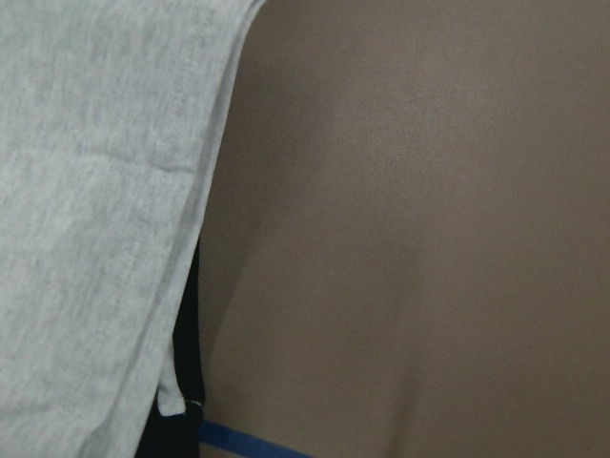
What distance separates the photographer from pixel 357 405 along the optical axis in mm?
207

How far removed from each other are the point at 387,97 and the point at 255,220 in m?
0.093

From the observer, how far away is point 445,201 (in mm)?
226

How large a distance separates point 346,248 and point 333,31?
0.367 feet

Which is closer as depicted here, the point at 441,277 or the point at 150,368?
the point at 150,368

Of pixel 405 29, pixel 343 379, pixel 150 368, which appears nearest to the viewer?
pixel 150 368

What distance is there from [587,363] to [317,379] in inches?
5.64

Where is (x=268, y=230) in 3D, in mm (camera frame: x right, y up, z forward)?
(-18, -1, 211)

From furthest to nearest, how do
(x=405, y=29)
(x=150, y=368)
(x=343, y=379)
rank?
1. (x=405, y=29)
2. (x=343, y=379)
3. (x=150, y=368)

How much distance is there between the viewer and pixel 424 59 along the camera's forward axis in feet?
0.766

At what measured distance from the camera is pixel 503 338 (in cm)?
22.3

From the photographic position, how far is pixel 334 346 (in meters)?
0.208

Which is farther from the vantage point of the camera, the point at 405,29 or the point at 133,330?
the point at 405,29

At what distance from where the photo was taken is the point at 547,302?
0.754 ft

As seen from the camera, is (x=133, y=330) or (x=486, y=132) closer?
(x=133, y=330)

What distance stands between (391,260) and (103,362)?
0.450ft

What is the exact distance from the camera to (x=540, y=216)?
235 millimetres

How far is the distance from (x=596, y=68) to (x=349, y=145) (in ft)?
0.516

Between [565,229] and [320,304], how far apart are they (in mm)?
140

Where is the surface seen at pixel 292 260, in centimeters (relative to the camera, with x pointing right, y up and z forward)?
(-0.7, -1.6, 21.1)

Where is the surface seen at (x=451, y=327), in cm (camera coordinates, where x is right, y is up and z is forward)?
(7.2, -5.0, 21.9)

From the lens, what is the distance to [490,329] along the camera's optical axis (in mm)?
223

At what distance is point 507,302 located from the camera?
0.226 m
